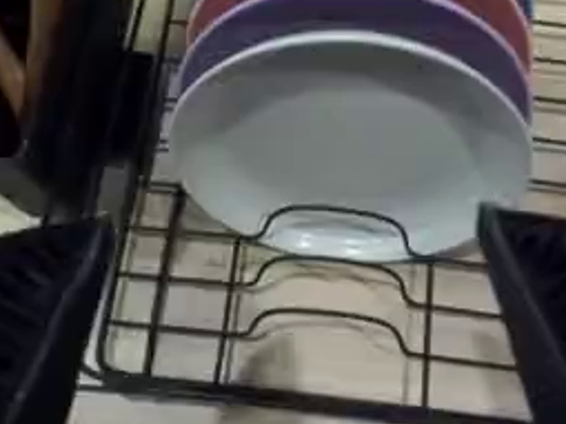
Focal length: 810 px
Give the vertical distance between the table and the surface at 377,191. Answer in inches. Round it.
~2 in
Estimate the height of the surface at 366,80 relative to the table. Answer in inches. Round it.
~5 in
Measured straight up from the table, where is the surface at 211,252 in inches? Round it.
~0 in
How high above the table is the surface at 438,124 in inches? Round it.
~4 in
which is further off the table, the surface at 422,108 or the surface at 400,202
The surface at 422,108
